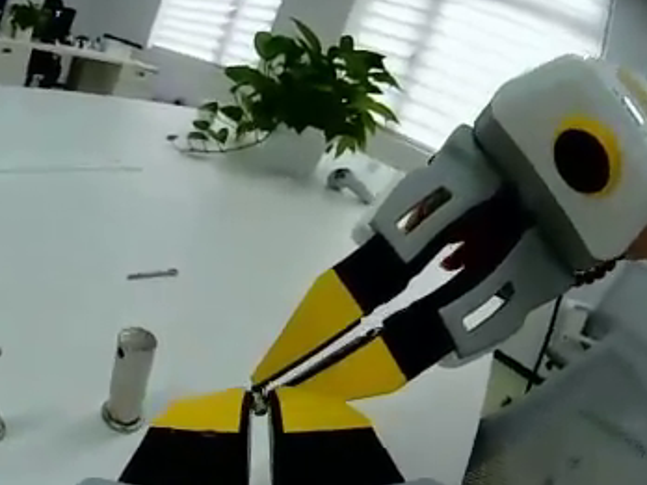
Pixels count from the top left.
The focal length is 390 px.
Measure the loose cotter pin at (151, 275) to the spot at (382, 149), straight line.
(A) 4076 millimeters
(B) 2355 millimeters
(B)
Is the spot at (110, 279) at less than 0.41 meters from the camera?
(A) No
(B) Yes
(B)
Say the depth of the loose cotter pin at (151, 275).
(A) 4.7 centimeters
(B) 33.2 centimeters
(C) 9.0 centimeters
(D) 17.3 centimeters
(B)
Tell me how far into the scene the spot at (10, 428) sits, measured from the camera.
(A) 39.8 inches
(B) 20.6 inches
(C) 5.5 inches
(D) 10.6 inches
(C)
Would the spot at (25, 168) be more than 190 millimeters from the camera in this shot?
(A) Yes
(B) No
(A)
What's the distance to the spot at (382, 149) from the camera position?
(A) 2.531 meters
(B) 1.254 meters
(A)
